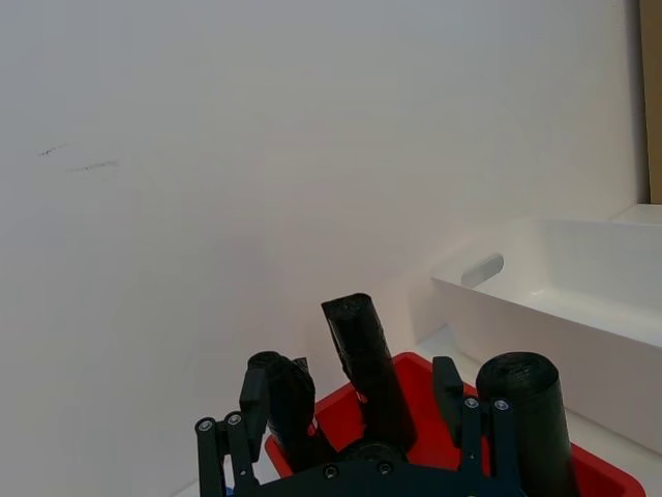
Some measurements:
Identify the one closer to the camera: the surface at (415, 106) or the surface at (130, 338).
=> the surface at (130, 338)
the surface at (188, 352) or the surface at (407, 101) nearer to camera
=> the surface at (188, 352)
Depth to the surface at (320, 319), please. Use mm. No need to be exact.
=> 493 mm
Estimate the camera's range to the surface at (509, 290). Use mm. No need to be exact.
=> 574 mm
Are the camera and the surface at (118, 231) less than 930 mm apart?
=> yes
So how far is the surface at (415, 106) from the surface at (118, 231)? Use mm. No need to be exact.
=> 379 mm
